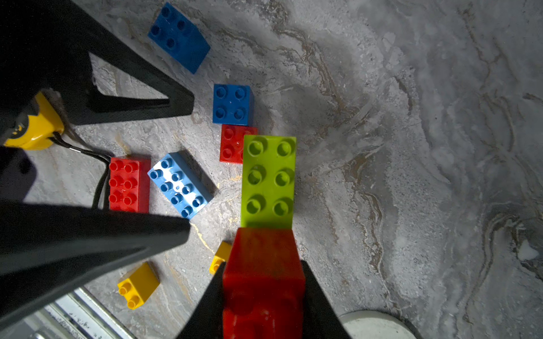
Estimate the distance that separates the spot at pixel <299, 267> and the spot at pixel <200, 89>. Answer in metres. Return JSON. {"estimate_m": 0.188}
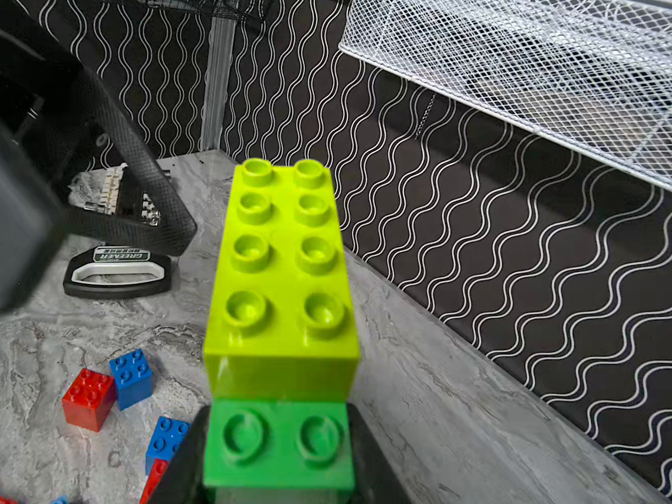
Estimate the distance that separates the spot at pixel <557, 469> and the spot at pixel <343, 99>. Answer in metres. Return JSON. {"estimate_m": 0.575}
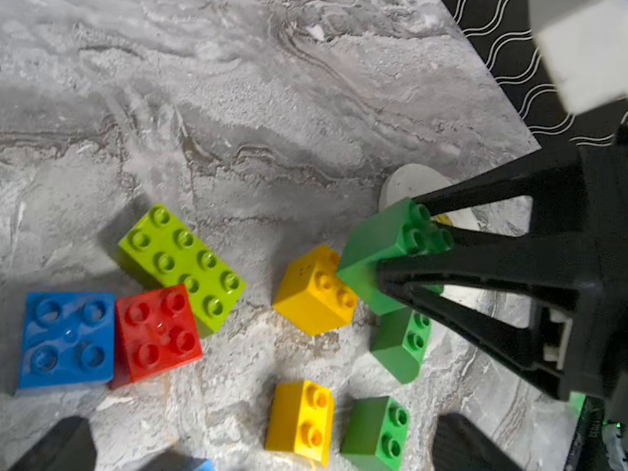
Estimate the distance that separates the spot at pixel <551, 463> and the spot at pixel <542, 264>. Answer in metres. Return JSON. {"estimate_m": 0.279}
